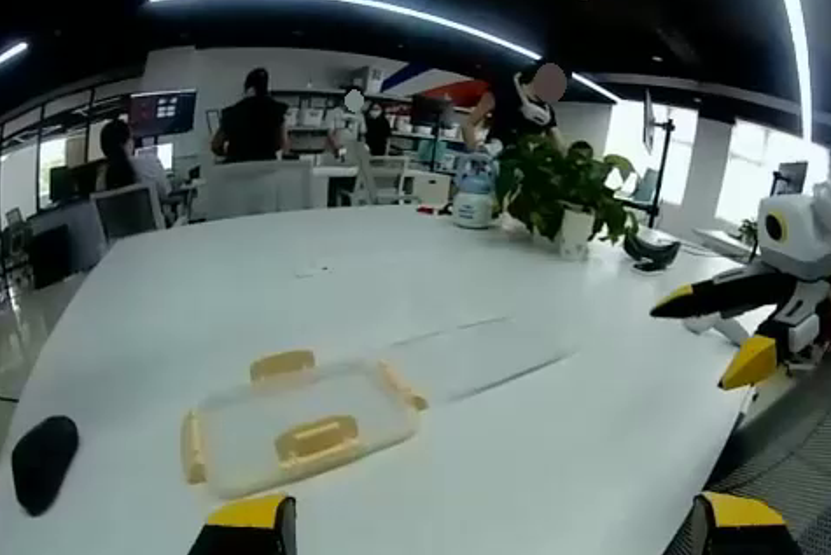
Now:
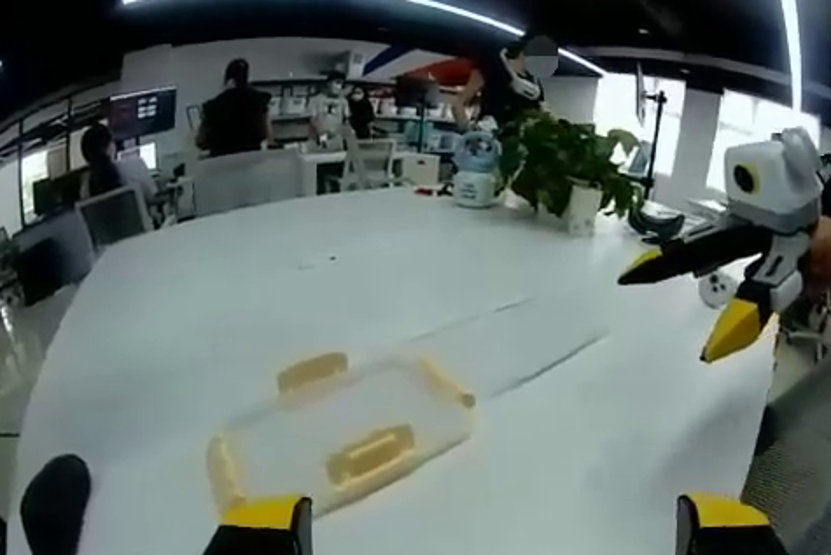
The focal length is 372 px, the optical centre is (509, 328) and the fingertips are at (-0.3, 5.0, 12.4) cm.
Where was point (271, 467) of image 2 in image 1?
[233, 444]
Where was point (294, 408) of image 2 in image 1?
[262, 396]
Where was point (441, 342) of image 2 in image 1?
[409, 350]
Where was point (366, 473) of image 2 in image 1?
[311, 455]
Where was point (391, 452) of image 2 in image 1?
[334, 438]
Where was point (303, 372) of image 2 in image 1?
[274, 364]
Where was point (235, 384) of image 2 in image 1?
[216, 370]
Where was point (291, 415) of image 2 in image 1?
[257, 401]
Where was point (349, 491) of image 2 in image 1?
[294, 469]
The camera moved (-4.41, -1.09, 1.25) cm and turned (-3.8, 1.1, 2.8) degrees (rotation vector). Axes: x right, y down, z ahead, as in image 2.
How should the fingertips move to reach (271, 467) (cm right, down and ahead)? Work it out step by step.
Same point in image 1: (233, 444)
Lens distortion: too large to triangulate
Depth ≈ 19.7 cm
Right of the camera ≈ -15.8 cm
Down from the camera ≈ 9.3 cm
Offset = (right, down, depth) − fingertips = (-15.8, 9.3, 19.7) − (-0.3, 5.0, 12.4) = (-15.5, 4.3, 7.3) cm
If I closed now, would that point be between the fingertips? no
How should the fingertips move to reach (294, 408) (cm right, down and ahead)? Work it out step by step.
Same point in image 1: (262, 396)
Lens distortion: too large to triangulate
Depth ≈ 24.8 cm
Right of the camera ≈ -16.6 cm
Down from the camera ≈ 6.2 cm
Offset = (right, down, depth) − fingertips = (-16.6, 6.2, 24.8) − (-0.3, 5.0, 12.4) = (-16.3, 1.2, 12.4) cm
If I closed now, would that point be between the fingertips? no
